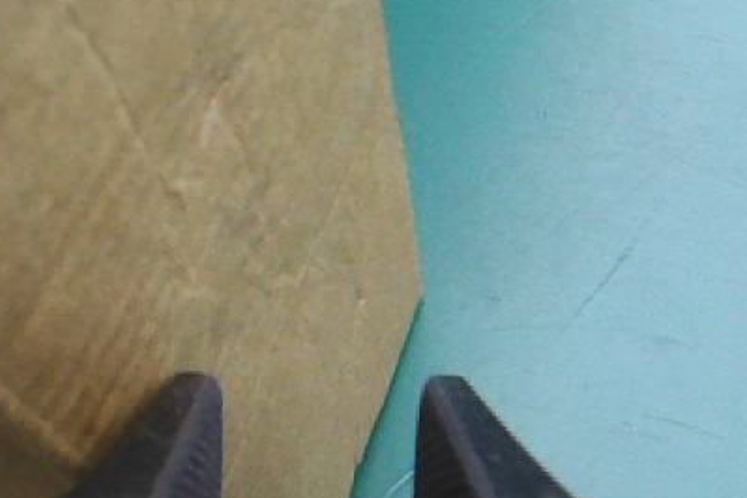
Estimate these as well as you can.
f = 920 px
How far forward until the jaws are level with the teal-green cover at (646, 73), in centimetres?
The teal-green cover at (646, 73) is 17.5 cm ahead.

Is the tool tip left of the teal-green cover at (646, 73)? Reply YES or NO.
YES

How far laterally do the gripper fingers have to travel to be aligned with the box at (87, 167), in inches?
Close to 0.9 in left.

